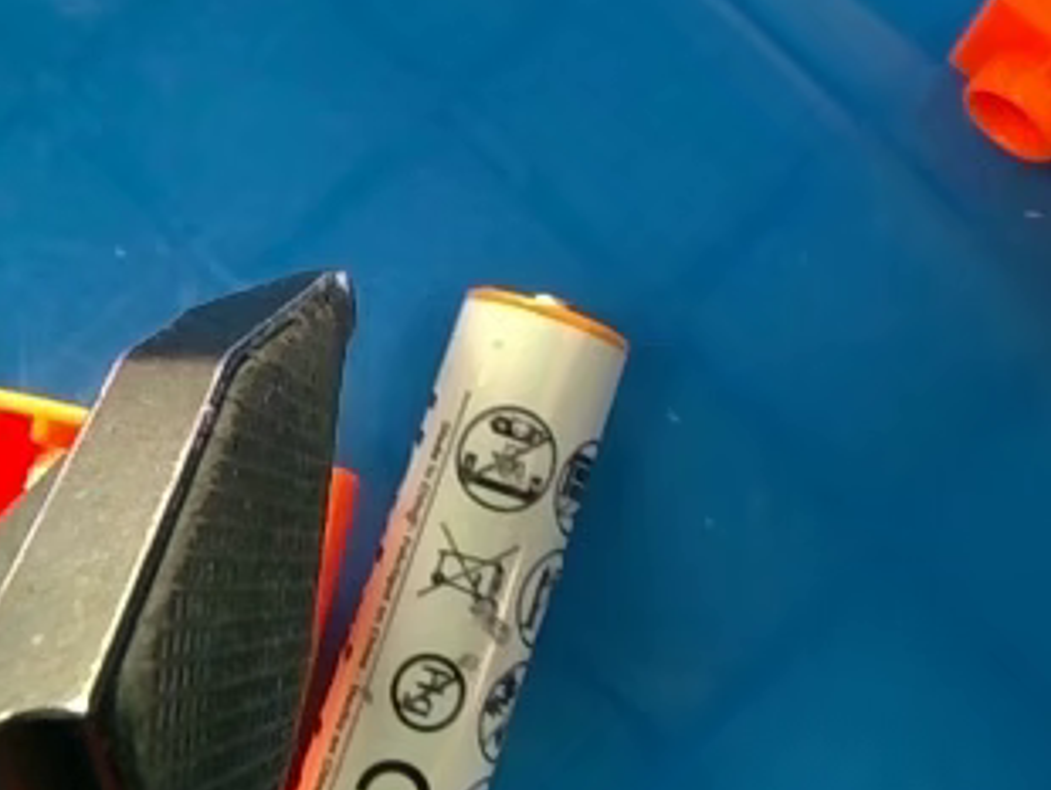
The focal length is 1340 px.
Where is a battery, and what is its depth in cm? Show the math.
Location: (452, 608)
Edges: (364, 593), (531, 649)
Size in pixels = √((531 - 364)² + (649 - 593)²) = 176 px
Real size ≈ 1.4 cm
Depth = focal length · real size / size in pixels = 1340 · 1.4 / 176 = 10.7 cm
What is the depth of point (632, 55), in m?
0.12
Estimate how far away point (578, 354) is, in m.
0.11
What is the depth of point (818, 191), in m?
0.12
